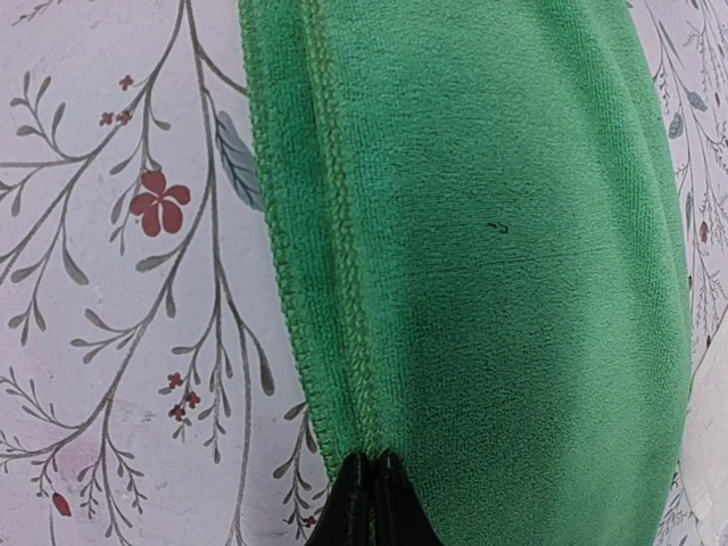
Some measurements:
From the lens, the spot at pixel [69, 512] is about 7.4 centimetres away.
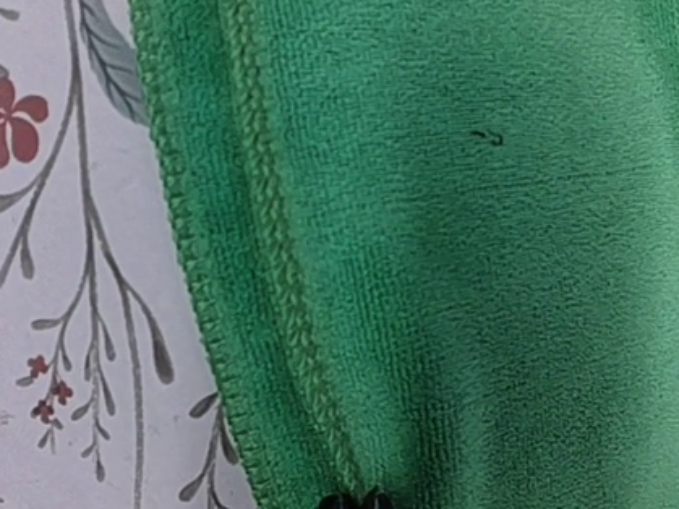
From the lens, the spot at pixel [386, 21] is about 9.0 centimetres away.
